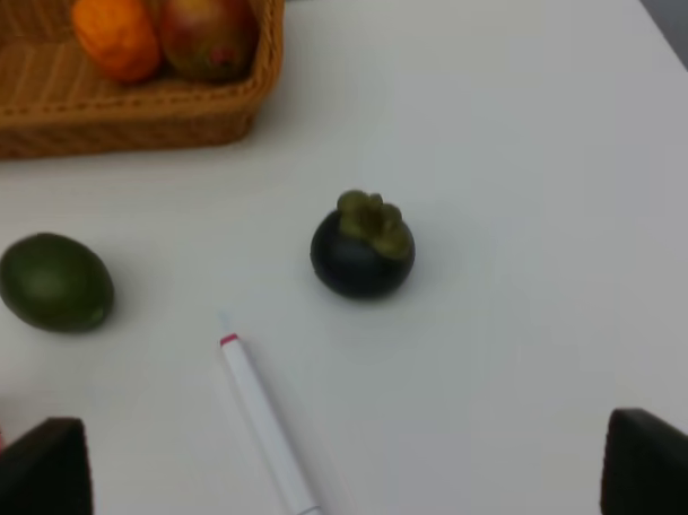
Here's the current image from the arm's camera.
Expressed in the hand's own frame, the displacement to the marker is 0.013 m left, 0.162 m down and 0.167 m forward.
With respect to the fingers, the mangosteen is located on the right.
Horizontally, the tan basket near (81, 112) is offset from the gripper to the left.
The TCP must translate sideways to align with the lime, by 0.155 m left.
